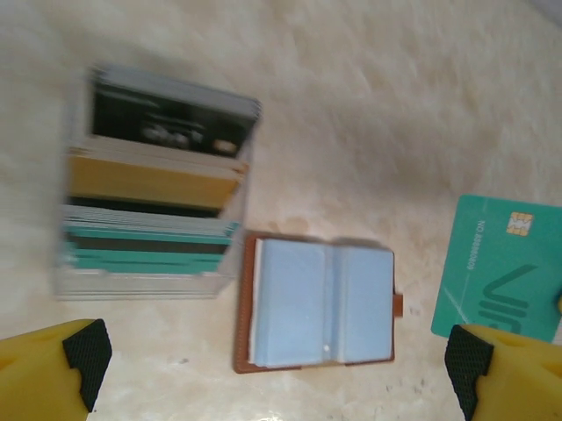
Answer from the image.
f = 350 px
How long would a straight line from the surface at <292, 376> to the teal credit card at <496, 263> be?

Approximately 0.179 m

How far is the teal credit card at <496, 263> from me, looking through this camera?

Approximately 0.166 m

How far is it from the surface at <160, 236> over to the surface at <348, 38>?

Approximately 0.289 m

